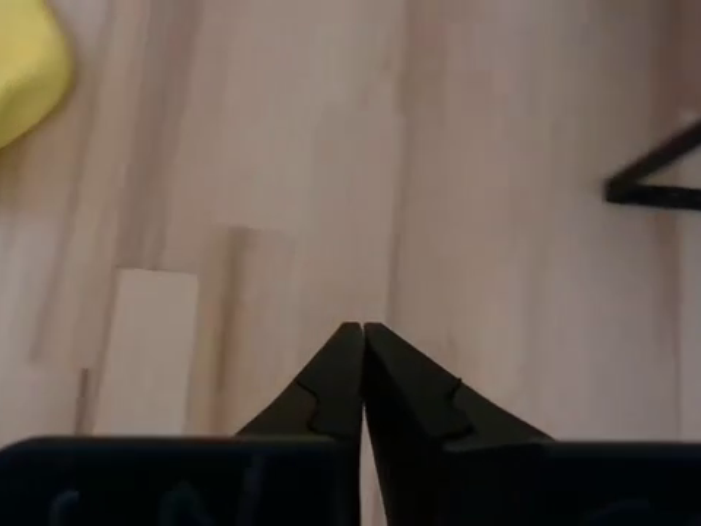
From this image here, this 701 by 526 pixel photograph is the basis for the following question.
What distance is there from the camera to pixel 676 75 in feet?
0.828

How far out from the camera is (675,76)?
25.2 centimetres

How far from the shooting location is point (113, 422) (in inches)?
8.67

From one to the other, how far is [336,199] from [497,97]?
0.099m

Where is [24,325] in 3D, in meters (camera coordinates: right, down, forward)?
(-0.163, 0.031, 0.225)

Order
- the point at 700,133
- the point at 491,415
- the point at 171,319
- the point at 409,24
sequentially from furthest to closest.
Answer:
the point at 409,24 → the point at 171,319 → the point at 700,133 → the point at 491,415

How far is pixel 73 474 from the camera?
0.110 feet

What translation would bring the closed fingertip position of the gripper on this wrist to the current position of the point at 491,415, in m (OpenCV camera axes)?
(0.015, 0.001, -0.045)

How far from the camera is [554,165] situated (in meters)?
0.244

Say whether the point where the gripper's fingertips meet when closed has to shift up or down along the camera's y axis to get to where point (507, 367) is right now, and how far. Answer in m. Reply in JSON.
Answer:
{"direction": "down", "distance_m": 0.030}

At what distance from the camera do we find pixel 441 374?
7.9 centimetres

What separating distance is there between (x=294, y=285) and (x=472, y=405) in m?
0.170

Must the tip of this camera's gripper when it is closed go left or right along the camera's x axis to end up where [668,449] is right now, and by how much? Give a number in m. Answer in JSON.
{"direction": "right", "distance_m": 0.020}

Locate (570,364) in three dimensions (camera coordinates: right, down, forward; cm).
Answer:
(10.5, 4.9, 23.0)

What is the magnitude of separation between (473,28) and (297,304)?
0.564 ft

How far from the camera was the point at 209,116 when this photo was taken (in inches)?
9.56

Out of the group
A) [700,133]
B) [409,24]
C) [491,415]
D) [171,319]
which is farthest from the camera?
[409,24]

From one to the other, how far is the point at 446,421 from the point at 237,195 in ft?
0.642

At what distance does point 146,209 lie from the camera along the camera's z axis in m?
0.235

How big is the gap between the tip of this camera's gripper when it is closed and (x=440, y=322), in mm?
128

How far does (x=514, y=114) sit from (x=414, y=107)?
5.2 centimetres

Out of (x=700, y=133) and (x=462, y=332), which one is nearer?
(x=700, y=133)

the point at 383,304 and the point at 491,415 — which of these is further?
the point at 383,304

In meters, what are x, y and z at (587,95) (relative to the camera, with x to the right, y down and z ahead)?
(0.122, -0.086, 0.249)

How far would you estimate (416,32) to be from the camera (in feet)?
0.827

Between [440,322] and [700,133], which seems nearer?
[700,133]

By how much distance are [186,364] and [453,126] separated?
179 millimetres
